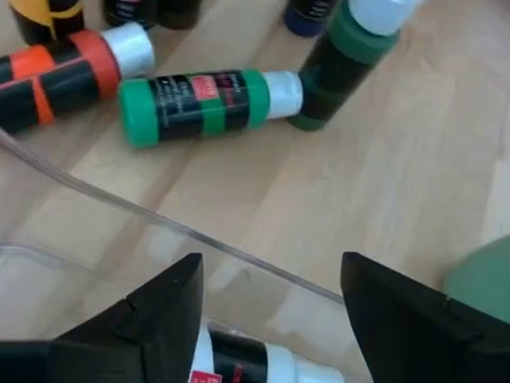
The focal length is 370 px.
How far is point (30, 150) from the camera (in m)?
0.187
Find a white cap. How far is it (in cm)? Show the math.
Location: (127, 38)
Edges: (115, 57), (150, 40)
Span in the image = sqrt((150 - 115)^2 + (57 - 40)^2) = 39 px
Actual span ≈ 2.1 cm
Depth = focal length * actual span / span in the image = 370 * 2.1 / 39 = 19.9 cm
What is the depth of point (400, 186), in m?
0.239
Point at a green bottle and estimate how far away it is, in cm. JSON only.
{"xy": [360, 37], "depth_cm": 16.9}
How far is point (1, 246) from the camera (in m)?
0.167
